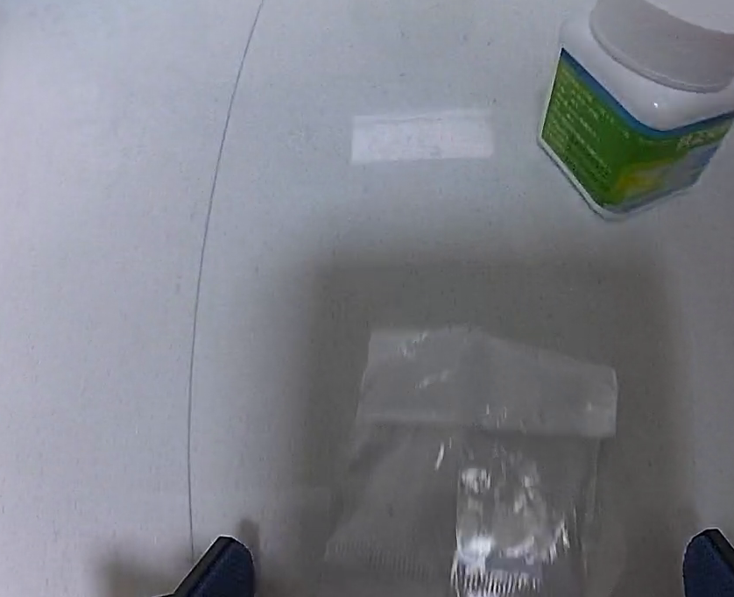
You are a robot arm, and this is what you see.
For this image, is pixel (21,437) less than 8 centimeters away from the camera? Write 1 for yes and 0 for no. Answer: 0
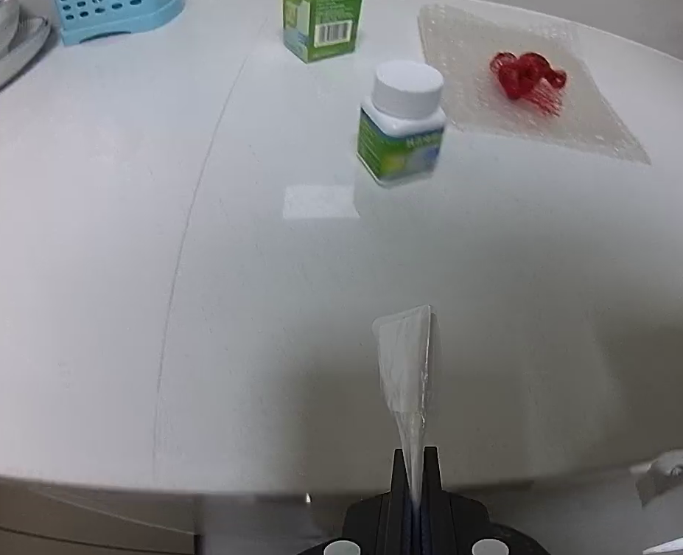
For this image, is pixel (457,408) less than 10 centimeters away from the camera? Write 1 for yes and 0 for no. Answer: 0
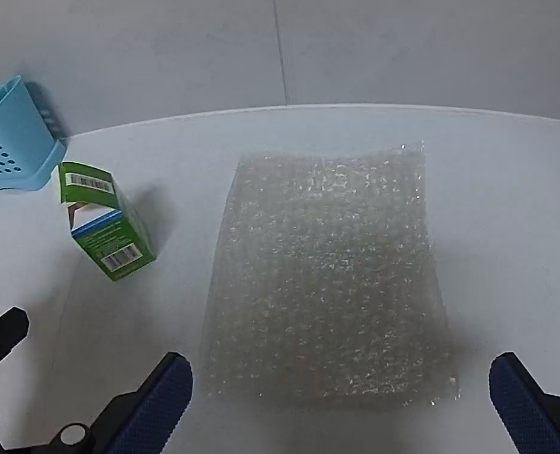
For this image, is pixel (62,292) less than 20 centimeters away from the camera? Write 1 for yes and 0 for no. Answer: 0
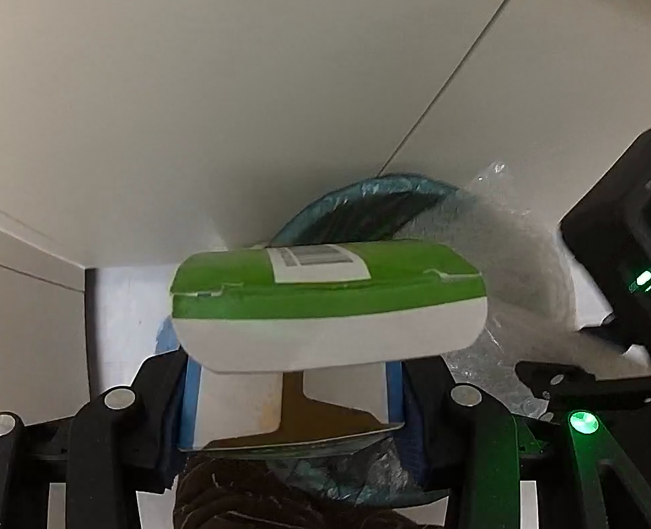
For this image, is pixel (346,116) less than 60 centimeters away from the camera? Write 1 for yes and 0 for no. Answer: 1
